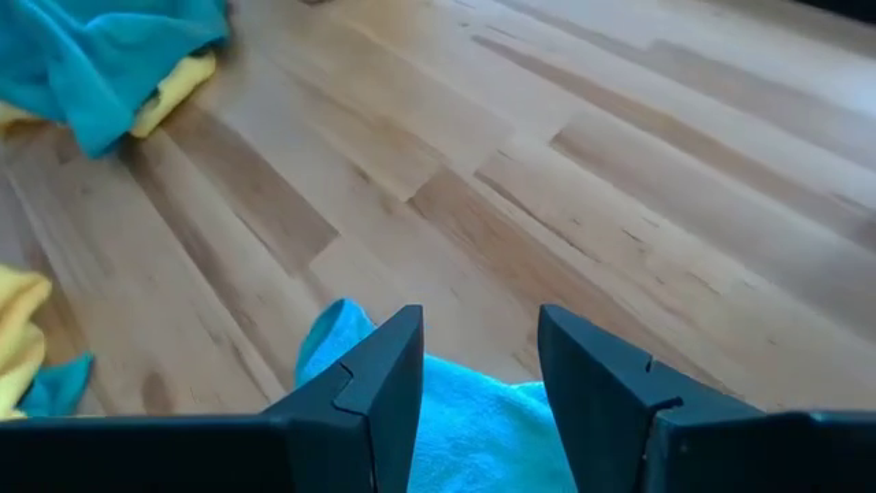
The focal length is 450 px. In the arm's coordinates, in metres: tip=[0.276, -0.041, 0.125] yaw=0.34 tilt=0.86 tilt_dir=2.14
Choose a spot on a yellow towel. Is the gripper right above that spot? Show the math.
Yellow towel: pixel (25, 288)
Going straight down, the gripper lands at: (534, 396)
Error right in the picture ≈ -0.342 m
Error up in the picture ≈ 0.080 m
Picture right, in the arm's axes = (cos(yaw), sin(yaw)) = (cos(0.34), sin(0.34)) = (0.943, 0.333)
Picture up, in the arm's axes = (-sin(yaw), cos(yaw)) = (-0.333, 0.943)
Move = error right × picture right + error up × picture up = -0.342 × (0.943, 0.333) + 0.080 × (-0.333, 0.943) = (-0.349, -0.038) m
New position = tip + move = (0.276, -0.041) + (-0.349, -0.038) = (-0.073, -0.079) m
Distance to move = √((-0.349)² + (-0.038)²) = 0.351 m
Lined up (within 0.02 m)? 0.351 ≥ 0.02, so no
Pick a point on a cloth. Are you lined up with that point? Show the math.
Cloth: pixel (487, 449)
Going straight down, the gripper lands at: (534, 396)
Error right in the picture ≈ -0.022 m
Error up in the picture ≈ -0.024 m
Picture right, in the arm's axes = (cos(yaw), sin(yaw)) = (cos(0.34), sin(0.34)) = (0.943, 0.333)
Picture up, in the arm's axes = (-sin(yaw), cos(yaw)) = (-0.333, 0.943)
Move = error right × picture right + error up × picture up = -0.022 × (0.943, 0.333) + (-0.024) × (-0.333, 0.943) = (-0.013, -0.030) m
New position = tip + move = (0.276, -0.041) + (-0.013, -0.030) = (0.263, -0.071) m
Distance to move = √((-0.013)² + (-0.030)²) = 0.033 m
Lined up (within 0.02 m)? 0.033 ≥ 0.02, so no
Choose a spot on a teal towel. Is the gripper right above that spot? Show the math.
Teal towel: pixel (56, 390)
Going straight down, the gripper lands at: (534, 396)
Error right in the picture ≈ -0.305 m
Error up in the picture ≈ 0.013 m
Picture right, in the arm's axes = (cos(yaw), sin(yaw)) = (cos(0.34), sin(0.34)) = (0.943, 0.333)
Picture up, in the arm's axes = (-sin(yaw), cos(yaw)) = (-0.333, 0.943)
Move = error right × picture right + error up × picture up = -0.305 × (0.943, 0.333) + 0.013 × (-0.333, 0.943) = (-0.292, -0.089) m
New position = tip + move = (0.276, -0.041) + (-0.292, -0.089) = (-0.016, -0.130) m
Distance to move = √((-0.292)² + (-0.089)²) = 0.305 m
Lined up (within 0.02 m)? 0.305 ≥ 0.02, so no
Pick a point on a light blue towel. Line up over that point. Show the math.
Light blue towel: pixel (89, 49)
Going straight down, the gripper lands at: (534, 396)
Error right in the picture ≈ -0.323 m
Error up in the picture ≈ 0.267 m
Picture right, in the arm's axes = (cos(yaw), sin(yaw)) = (cos(0.34), sin(0.34)) = (0.943, 0.333)
Picture up, in the arm's axes = (-sin(yaw), cos(yaw)) = (-0.333, 0.943)
Move = error right × picture right + error up × picture up = -0.323 × (0.943, 0.333) + 0.267 × (-0.333, 0.943) = (-0.394, 0.144) m
New position = tip + move = (0.276, -0.041) + (-0.394, 0.144) = (-0.118, 0.103) m
Distance to move = √((-0.394)² + 0.144²) = 0.419 m
Already lined up (within 0.02 m)? 0.419 ≥ 0.02, so no
